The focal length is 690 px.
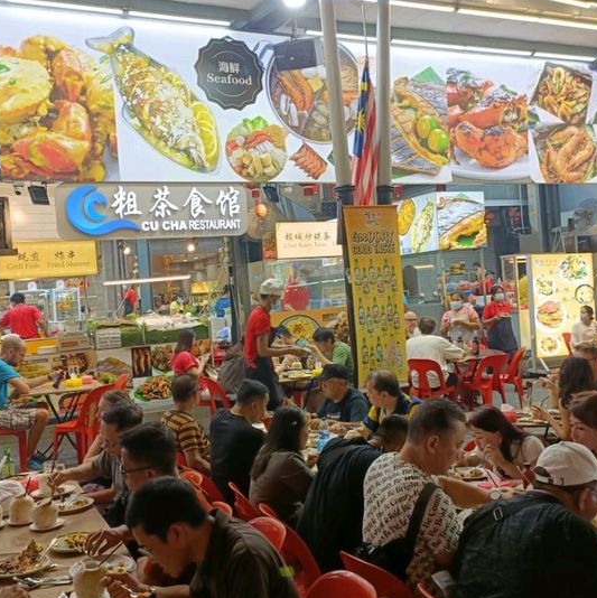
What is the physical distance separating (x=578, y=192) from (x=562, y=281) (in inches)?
297

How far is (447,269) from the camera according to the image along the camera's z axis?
1916cm

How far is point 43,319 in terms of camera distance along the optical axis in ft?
43.6

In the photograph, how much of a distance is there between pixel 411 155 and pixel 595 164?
10.0 feet

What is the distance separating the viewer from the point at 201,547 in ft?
6.89

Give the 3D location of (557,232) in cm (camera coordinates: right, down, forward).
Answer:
(651, -168, 1750)

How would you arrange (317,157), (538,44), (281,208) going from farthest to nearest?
(281,208) > (538,44) > (317,157)

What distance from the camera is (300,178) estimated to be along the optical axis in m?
8.02

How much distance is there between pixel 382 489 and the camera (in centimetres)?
281

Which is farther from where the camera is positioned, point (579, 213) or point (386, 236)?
point (579, 213)

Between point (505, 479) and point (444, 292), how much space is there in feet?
38.2

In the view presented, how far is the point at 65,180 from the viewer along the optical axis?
6.81 metres

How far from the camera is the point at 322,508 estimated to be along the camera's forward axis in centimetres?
321

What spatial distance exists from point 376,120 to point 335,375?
2.98 m

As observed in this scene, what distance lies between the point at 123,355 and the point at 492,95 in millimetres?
5792

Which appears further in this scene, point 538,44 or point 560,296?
point 560,296

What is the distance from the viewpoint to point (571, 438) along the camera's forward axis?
4000 millimetres

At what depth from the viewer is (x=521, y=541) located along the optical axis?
2179 millimetres

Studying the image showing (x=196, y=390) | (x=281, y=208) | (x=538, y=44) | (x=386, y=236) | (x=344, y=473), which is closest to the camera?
(x=344, y=473)

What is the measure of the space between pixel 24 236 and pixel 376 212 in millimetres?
8085

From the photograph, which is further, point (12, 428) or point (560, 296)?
point (560, 296)

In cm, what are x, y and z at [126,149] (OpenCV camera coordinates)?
(-179, -155, 713)

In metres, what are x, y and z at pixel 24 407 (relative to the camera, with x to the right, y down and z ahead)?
(-3.00, 1.18, 7.53)
